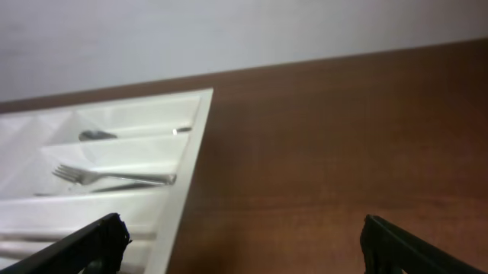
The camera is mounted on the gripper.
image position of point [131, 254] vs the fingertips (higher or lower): lower
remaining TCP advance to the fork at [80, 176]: 26.4 centimetres
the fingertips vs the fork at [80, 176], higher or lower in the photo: lower
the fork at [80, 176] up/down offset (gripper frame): down 15.5 centimetres
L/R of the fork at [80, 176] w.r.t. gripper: left
